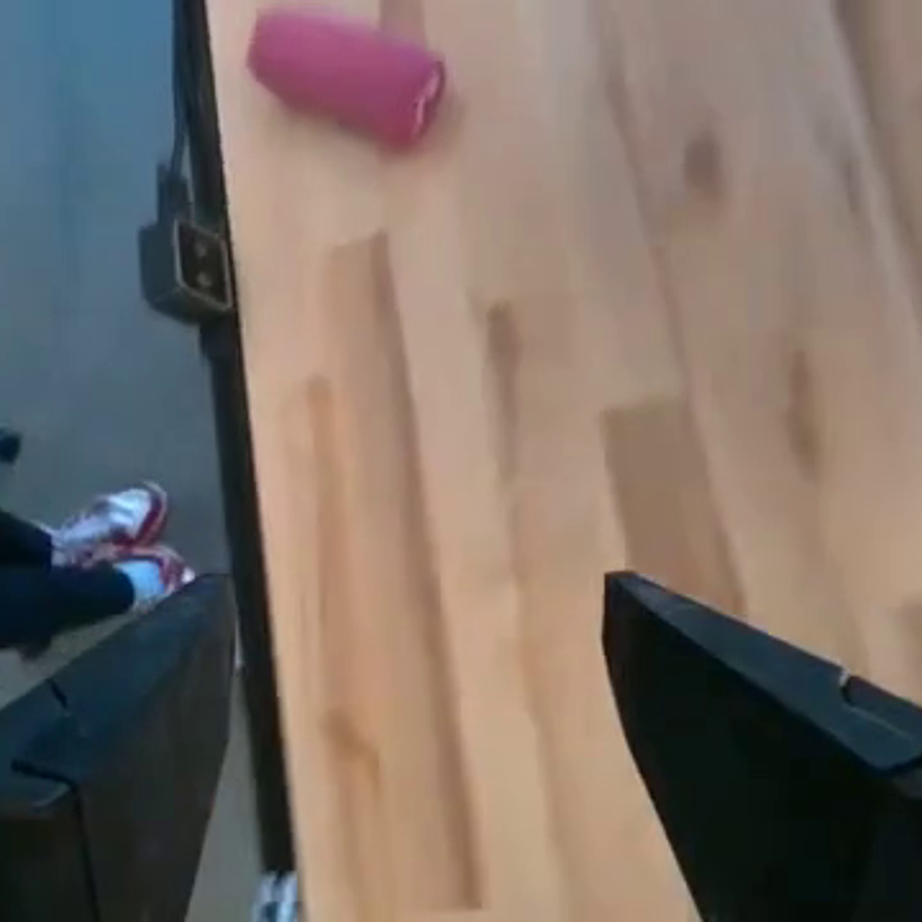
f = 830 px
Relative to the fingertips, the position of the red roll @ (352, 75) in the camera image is higher.
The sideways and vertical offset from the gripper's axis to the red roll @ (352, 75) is 0.01 meters to the left and 0.10 meters up.
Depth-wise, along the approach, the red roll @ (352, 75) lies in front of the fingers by 0.38 meters.
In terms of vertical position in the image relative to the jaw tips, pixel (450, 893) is further down.
